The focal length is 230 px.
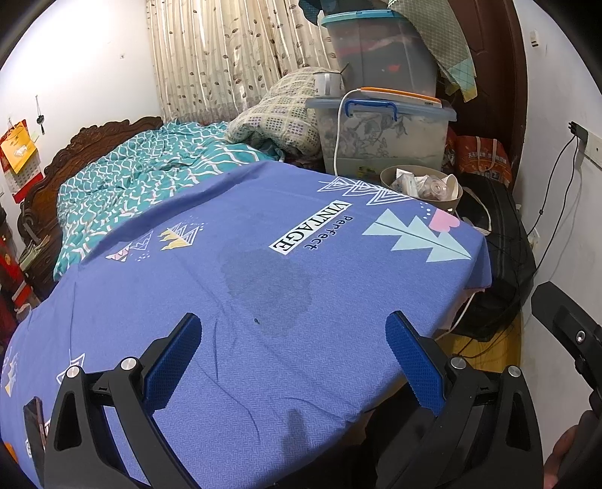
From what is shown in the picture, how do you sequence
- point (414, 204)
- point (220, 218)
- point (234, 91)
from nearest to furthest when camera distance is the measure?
point (414, 204)
point (220, 218)
point (234, 91)

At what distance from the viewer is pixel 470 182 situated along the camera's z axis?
799 mm

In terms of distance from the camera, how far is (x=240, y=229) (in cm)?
39.6

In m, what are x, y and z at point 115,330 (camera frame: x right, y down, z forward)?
(-0.258, 0.112, 0.244)

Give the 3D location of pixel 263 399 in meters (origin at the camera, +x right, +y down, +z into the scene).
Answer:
(-0.028, 0.127, 0.171)

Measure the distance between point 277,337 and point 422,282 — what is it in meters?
0.177

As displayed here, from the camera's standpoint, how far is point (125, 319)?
0.260 meters

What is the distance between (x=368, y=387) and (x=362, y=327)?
63 millimetres

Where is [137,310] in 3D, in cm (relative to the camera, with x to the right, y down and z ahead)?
(-23.1, 8.4, 27.4)

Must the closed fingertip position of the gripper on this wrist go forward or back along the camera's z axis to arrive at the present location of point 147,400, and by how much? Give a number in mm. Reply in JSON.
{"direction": "back", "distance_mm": 78}

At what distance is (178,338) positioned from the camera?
84mm

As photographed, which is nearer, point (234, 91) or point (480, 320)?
point (480, 320)

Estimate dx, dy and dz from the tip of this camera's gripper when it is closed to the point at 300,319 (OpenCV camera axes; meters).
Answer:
(0.006, 0.034, 0.104)

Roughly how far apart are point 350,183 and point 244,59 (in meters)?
1.430

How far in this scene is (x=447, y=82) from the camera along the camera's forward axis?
0.526m

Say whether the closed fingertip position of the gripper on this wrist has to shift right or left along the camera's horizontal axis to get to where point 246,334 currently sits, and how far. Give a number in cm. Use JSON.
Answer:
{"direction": "left", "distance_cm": 5.0}

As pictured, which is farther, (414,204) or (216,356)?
(414,204)

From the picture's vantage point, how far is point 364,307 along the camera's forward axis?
23.2 cm

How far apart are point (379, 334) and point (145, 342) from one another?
272mm

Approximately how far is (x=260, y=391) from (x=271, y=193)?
411 millimetres

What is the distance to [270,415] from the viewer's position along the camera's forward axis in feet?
0.520

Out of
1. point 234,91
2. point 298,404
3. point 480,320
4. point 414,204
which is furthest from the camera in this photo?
point 234,91

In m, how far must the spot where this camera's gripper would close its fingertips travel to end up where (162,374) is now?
0.081

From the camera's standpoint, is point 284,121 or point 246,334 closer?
point 246,334

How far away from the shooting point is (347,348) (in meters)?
0.200

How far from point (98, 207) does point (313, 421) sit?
120.0 cm

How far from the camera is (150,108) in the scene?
167.5 cm
